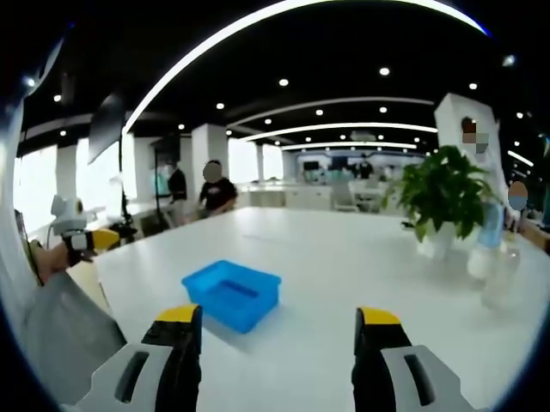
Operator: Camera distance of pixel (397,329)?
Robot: approx. 9.0 centimeters
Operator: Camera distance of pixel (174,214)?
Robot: approx. 221.9 centimeters
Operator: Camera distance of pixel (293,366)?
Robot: approx. 18.8 centimeters
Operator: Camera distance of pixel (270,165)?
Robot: approx. 513.2 centimeters
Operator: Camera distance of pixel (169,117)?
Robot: approx. 301.4 centimeters
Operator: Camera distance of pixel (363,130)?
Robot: approx. 443.2 centimeters
